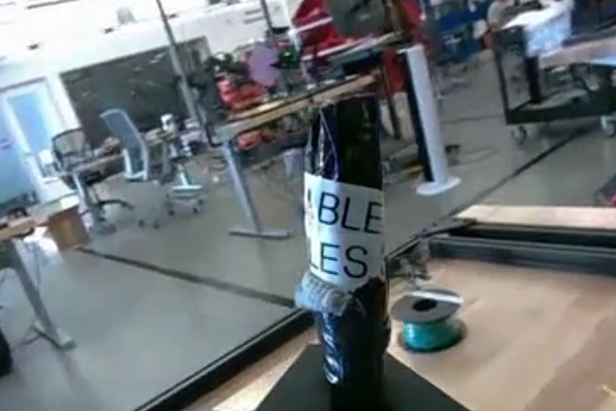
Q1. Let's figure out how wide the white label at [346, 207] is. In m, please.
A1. Around 0.011 metres.

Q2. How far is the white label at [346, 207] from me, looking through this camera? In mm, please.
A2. Around 80 millimetres.

